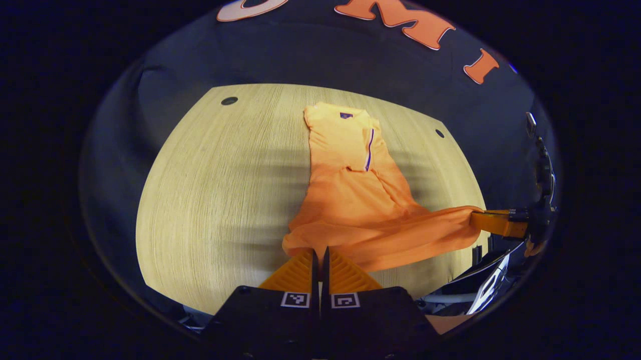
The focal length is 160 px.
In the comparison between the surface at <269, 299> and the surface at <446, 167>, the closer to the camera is the surface at <269, 299>.
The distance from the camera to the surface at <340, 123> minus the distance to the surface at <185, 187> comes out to 16.1cm.
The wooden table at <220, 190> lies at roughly 26.8cm from the camera.
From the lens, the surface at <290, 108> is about 42.6cm away.
